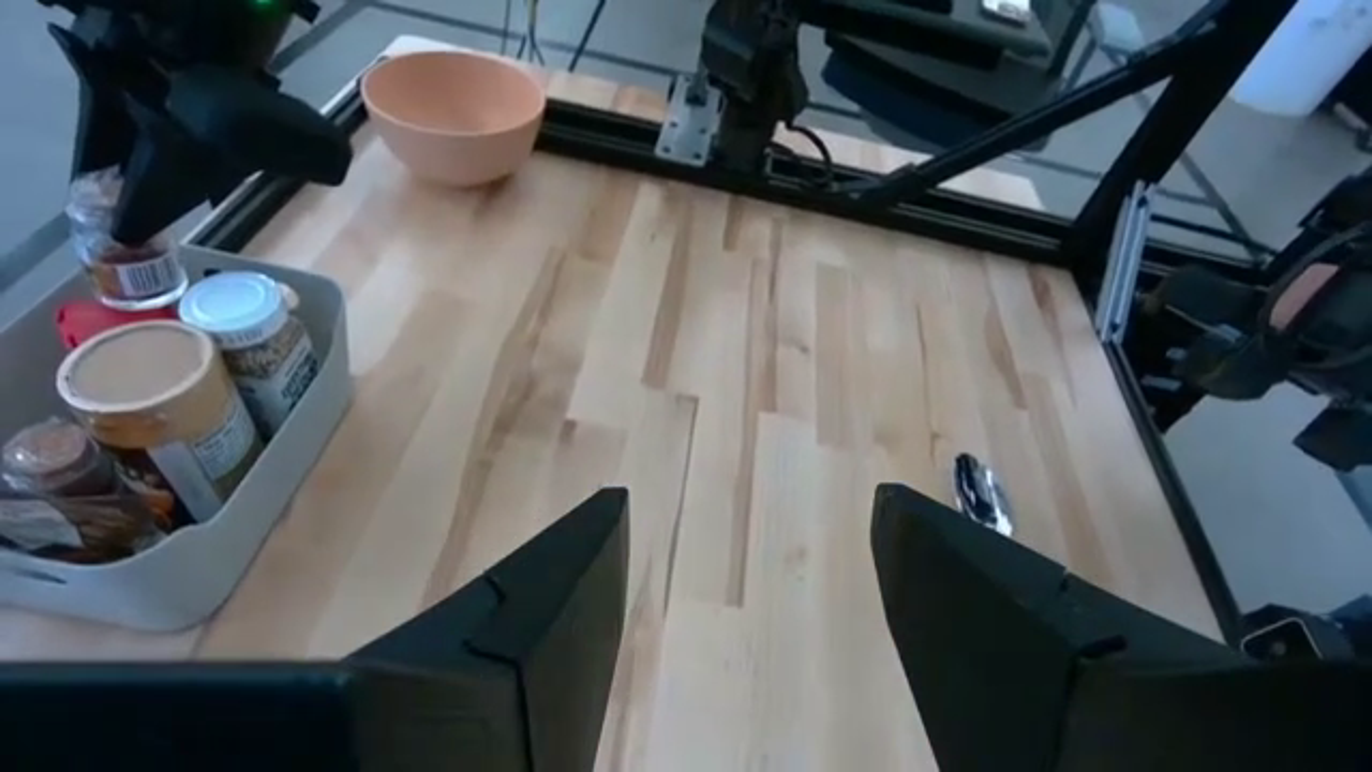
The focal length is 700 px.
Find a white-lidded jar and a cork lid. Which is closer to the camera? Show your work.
White-lidded jar: pixel (236, 309), depth ≈ 33.8 cm
Cork lid: pixel (144, 361), depth ≈ 30.5 cm
Comparison: 30.5 < 33.8
Closer to the camera: cork lid
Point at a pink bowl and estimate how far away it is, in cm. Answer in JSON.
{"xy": [455, 99], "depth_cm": 64.1}
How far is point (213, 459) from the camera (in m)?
0.33
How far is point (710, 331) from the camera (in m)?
0.55
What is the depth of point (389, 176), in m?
0.61
